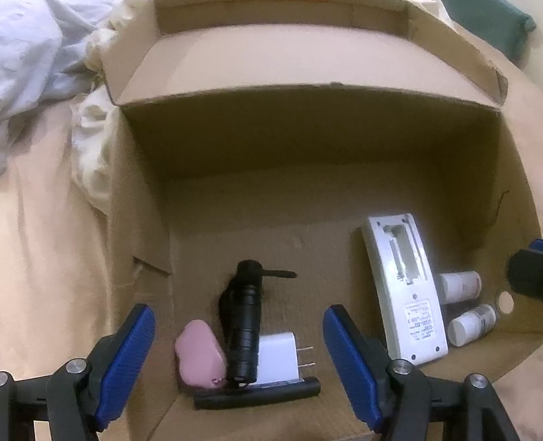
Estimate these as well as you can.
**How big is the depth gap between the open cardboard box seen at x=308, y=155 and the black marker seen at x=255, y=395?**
Approximately 7 centimetres

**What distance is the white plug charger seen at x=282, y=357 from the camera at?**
Approximately 18 centimetres

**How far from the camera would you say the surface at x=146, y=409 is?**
Approximately 11 centimetres

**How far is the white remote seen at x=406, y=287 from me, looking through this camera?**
Approximately 20 centimetres

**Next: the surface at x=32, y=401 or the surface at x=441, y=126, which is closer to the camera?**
The surface at x=32, y=401

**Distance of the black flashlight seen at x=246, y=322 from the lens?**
Approximately 18 centimetres

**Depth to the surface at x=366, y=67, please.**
Approximately 17 centimetres

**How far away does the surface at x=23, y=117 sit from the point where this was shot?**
Approximately 30 centimetres

